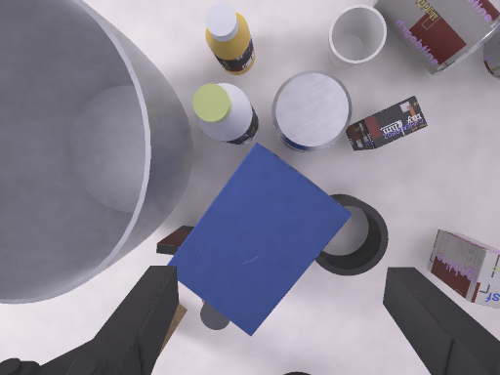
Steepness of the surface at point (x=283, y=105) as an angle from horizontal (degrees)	0
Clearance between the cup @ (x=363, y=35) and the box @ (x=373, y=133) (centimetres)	5.6
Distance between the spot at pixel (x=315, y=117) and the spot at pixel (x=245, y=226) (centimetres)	15.0
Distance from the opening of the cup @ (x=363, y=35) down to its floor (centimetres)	4.6
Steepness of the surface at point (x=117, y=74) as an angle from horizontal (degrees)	69
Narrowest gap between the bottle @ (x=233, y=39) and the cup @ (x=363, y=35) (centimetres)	8.5
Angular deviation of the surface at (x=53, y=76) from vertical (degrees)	15
